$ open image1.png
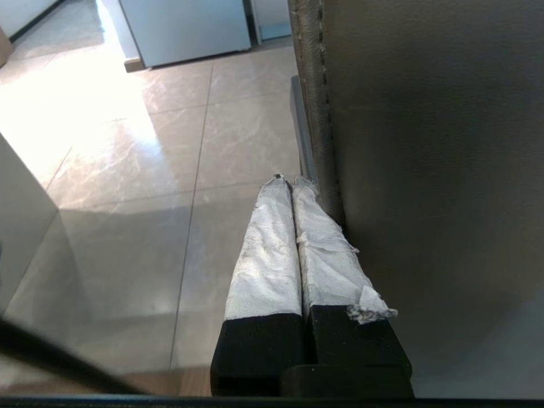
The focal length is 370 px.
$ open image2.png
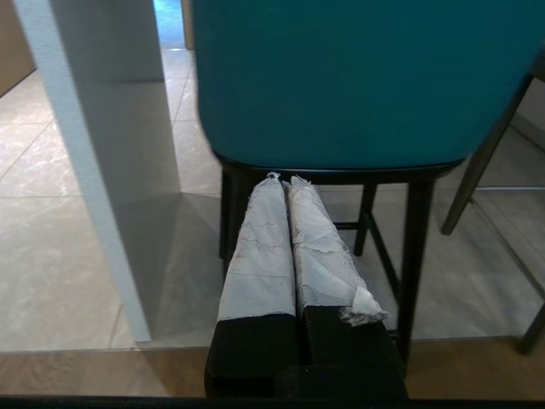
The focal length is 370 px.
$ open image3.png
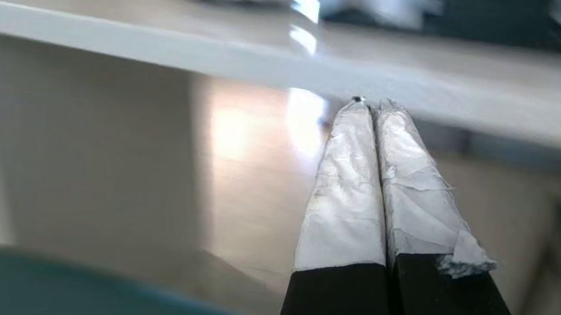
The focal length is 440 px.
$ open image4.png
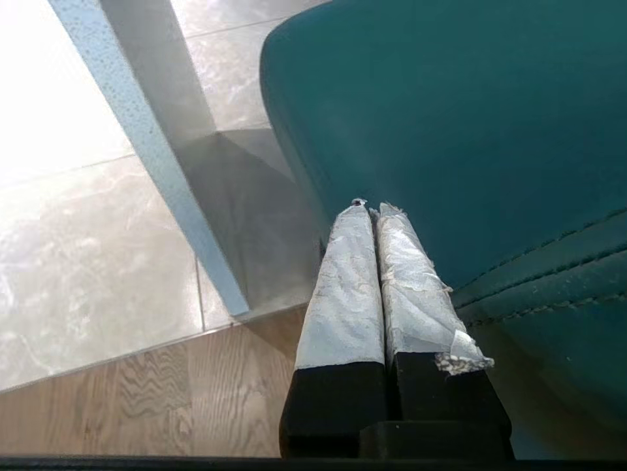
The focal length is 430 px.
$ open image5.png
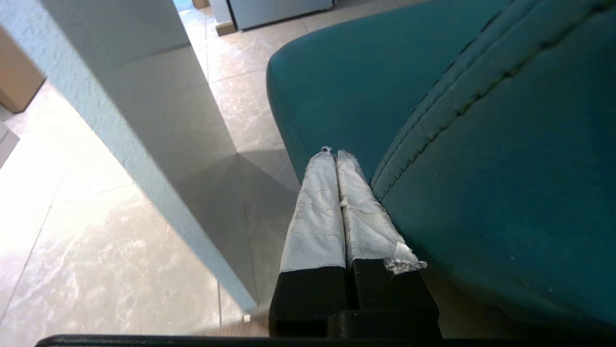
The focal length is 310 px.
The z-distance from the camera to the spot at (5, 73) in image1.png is 256 cm.
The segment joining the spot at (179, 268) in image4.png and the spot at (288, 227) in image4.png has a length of 27 cm.
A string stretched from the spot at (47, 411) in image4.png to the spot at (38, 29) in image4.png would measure 165 cm.
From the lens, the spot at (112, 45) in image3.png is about 51 cm away.
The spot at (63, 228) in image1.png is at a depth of 126 cm.
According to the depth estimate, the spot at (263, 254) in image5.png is 93 cm from the camera.
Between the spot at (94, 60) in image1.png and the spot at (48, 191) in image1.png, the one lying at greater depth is the spot at (94, 60) in image1.png.
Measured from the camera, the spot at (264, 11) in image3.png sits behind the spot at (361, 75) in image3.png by 19 cm.
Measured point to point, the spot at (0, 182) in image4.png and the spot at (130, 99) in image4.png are 104 cm apart.
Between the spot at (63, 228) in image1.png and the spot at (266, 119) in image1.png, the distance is 91 cm.
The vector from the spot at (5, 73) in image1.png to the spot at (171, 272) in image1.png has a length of 250 cm.
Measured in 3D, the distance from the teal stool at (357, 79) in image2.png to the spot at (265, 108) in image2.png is 10 cm.
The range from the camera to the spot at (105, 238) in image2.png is 65 cm.
